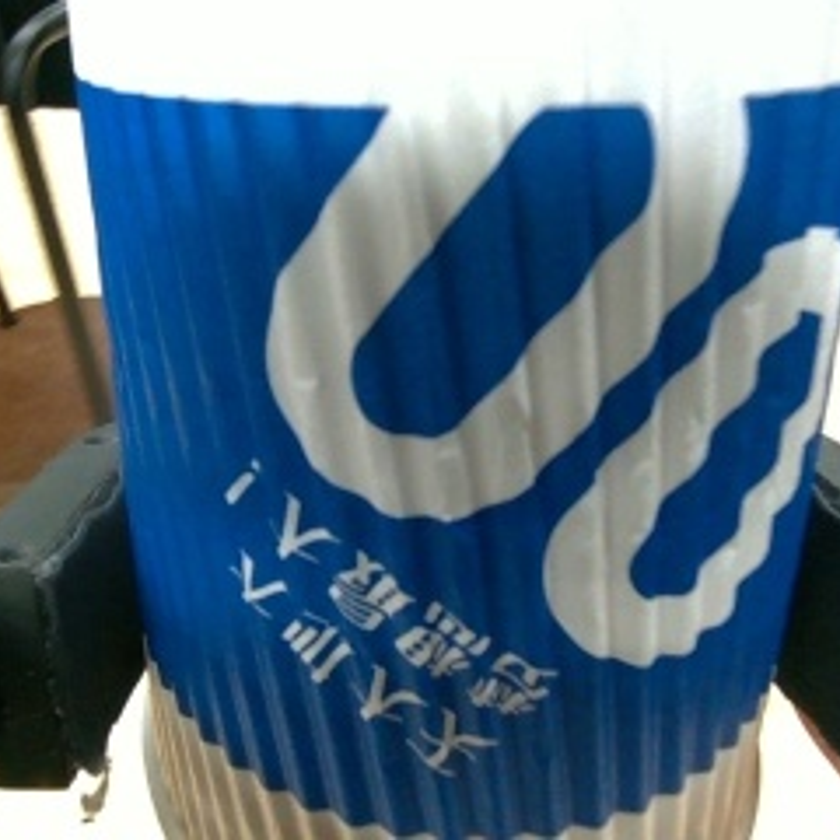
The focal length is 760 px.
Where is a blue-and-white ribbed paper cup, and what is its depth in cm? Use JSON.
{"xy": [477, 218], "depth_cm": 4.3}
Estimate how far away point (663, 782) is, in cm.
6.4
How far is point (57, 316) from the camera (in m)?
0.291
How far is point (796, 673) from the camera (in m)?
0.080
